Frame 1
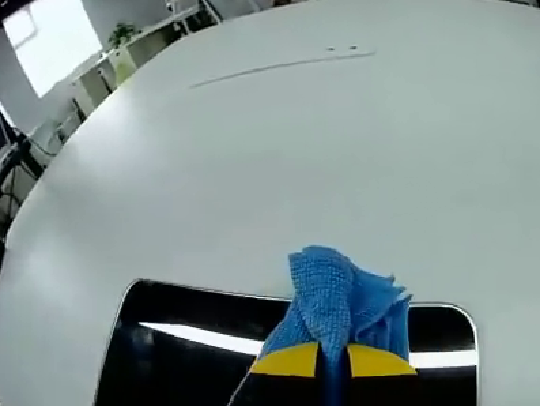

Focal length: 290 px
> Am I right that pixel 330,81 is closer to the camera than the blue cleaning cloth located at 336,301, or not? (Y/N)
N
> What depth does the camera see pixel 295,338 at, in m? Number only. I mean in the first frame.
0.105
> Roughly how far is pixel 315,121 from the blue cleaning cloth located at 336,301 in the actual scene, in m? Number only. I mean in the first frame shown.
0.197
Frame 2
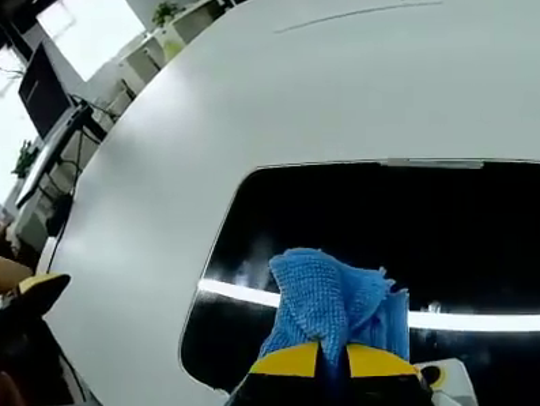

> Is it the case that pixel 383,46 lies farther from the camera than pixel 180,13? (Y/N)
N
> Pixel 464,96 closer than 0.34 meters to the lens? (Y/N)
Y
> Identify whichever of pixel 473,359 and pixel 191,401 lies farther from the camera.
pixel 191,401
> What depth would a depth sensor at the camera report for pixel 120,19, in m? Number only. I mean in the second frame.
3.598
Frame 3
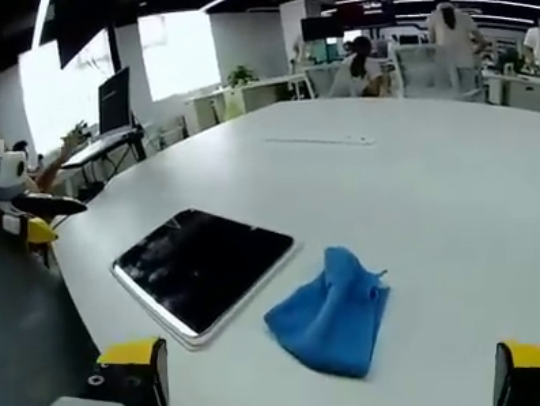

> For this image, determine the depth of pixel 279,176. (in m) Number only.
0.502
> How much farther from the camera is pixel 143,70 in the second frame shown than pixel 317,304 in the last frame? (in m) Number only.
3.700
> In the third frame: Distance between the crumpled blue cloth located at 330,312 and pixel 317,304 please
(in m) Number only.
0.017
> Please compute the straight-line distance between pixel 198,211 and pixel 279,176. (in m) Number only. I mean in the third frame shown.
0.156
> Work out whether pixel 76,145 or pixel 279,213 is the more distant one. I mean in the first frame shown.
pixel 76,145
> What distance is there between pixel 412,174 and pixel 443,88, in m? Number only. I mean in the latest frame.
1.534
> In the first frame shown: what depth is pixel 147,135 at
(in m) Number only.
0.386
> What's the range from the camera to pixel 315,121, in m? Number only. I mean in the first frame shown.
0.263
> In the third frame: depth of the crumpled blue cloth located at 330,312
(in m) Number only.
0.200
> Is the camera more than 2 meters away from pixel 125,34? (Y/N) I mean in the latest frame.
Y
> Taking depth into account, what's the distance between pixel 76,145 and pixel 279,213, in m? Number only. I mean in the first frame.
0.601
